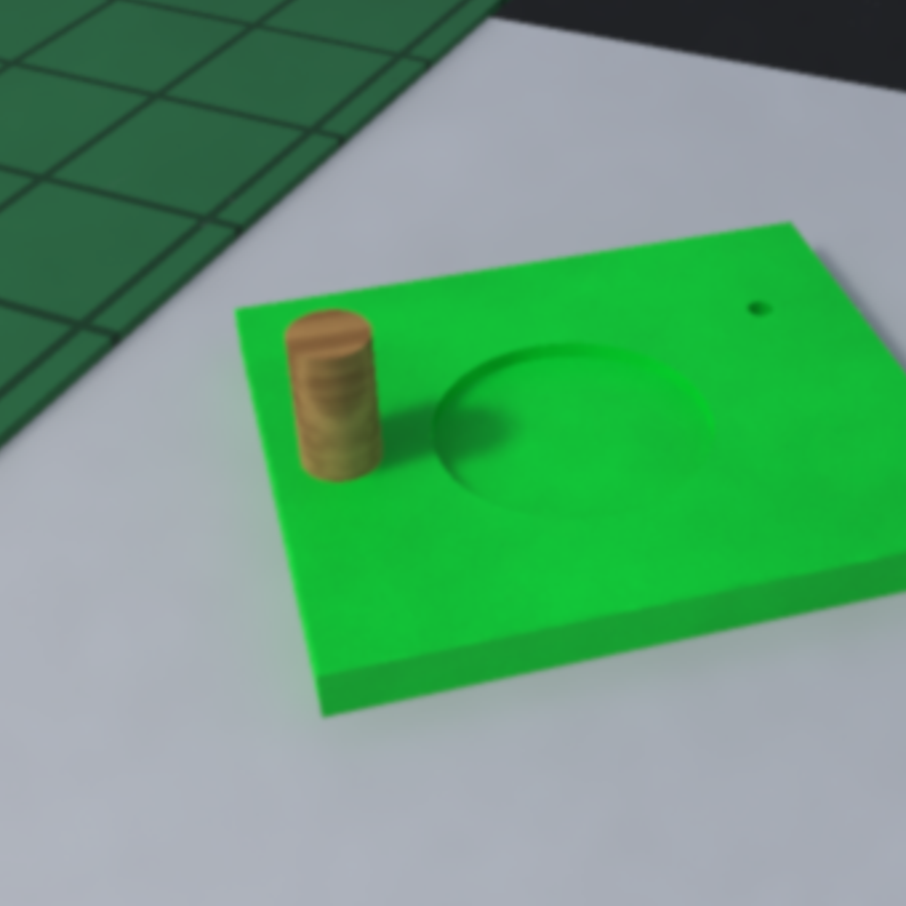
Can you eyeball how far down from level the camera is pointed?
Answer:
39 deg
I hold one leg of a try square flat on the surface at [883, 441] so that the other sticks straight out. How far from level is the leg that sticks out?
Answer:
90 deg
